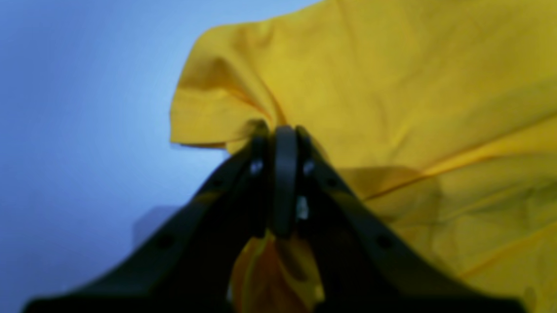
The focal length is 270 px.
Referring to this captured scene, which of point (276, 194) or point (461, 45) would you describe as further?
point (461, 45)

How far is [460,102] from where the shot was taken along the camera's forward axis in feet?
0.43

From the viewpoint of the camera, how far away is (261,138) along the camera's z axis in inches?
4.05

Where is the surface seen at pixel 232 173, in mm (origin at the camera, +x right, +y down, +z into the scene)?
(-16, 6, 90)

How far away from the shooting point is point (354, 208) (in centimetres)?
7.5

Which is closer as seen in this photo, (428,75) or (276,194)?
(276,194)

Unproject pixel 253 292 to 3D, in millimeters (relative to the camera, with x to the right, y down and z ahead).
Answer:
(-11, 60, 116)

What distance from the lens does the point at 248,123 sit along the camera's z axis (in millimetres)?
126

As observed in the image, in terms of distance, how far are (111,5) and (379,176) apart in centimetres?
15.7

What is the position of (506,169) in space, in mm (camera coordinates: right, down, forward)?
(108, 6, 124)

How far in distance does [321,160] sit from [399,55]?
7.7 cm

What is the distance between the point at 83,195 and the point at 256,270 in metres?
0.10

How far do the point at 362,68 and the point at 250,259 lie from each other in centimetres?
10.4

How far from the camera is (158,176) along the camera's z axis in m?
0.13

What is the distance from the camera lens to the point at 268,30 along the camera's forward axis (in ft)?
0.42

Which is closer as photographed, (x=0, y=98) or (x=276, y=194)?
(x=276, y=194)

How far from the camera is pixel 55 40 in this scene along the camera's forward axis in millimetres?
133

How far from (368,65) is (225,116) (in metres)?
0.07

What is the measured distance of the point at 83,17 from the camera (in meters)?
0.13

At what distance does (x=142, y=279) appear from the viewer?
5.3 centimetres

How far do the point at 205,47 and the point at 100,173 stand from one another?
3.24 inches
